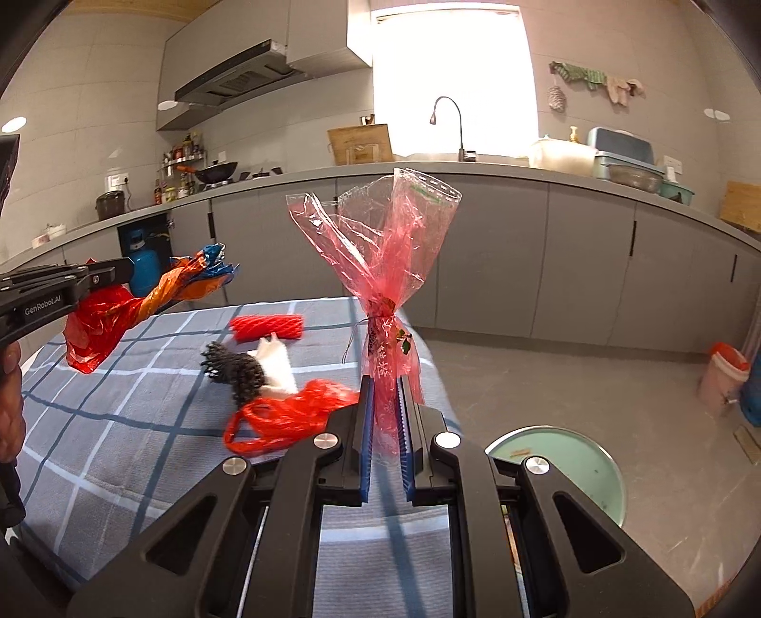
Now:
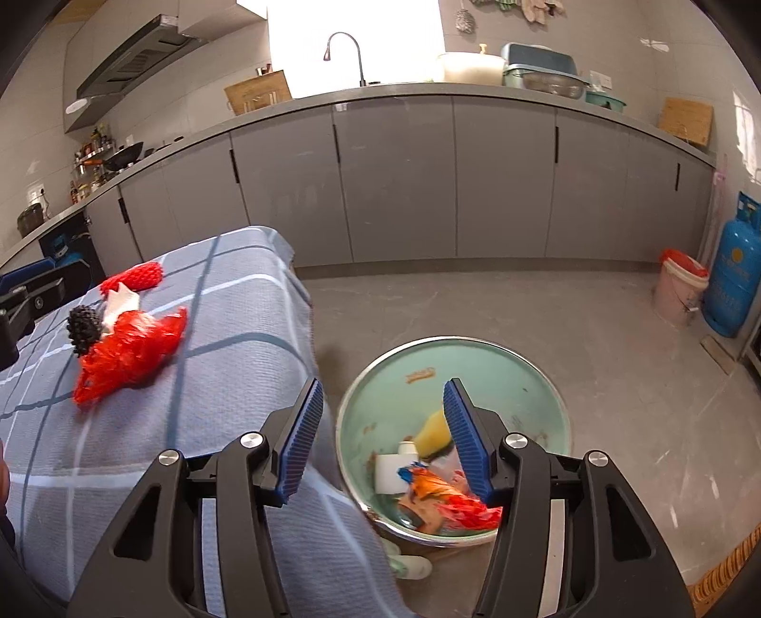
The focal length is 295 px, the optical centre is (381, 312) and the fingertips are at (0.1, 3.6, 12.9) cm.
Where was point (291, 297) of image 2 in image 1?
[439, 379]
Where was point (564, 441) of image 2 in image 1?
[620, 517]
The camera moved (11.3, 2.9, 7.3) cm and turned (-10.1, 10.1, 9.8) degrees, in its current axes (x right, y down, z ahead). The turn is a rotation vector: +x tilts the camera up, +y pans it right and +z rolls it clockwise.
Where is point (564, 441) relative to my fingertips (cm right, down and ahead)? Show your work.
Same point in image 1: (620, 517)
Lens distortion: too large to triangulate
Estimated depth ≈ 20.9 cm
Right of the camera ≈ 16.6 cm
Down from the camera ≈ 11.7 cm
From the fingertips = (right, down, depth) − fingertips = (16.6, 11.7, 20.9) − (0.1, 3.6, 12.9) = (16.5, 8.1, 8.0) cm
Between the fingers? no
